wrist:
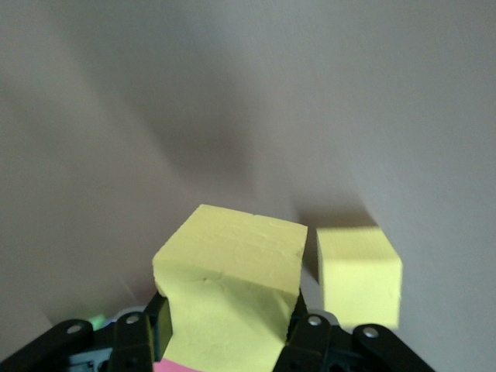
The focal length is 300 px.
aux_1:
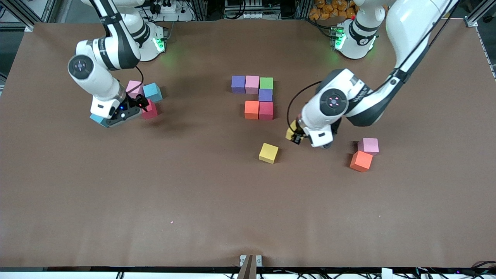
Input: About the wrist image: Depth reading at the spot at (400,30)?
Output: ~235mm
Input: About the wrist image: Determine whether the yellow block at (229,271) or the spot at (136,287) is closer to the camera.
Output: The yellow block at (229,271)
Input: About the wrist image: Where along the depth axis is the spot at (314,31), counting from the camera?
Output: ~243mm
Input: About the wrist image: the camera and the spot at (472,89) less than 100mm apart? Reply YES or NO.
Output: NO
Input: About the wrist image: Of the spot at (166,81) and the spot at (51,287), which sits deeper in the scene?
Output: The spot at (51,287)
